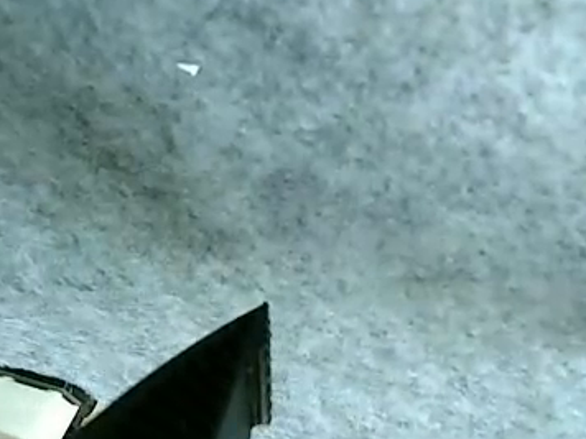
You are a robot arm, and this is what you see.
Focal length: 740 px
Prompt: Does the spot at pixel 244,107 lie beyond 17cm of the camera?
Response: nope

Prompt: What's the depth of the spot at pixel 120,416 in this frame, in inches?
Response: Estimated at 3.9in.

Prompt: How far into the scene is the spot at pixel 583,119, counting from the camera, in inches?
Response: Roughly 3.5in from the viewpoint.

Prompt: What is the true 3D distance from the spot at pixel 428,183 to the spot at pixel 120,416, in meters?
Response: ~0.053m

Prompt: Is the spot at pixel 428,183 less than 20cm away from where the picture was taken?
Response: yep

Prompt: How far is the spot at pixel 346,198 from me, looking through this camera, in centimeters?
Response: Looks like 11.4cm.

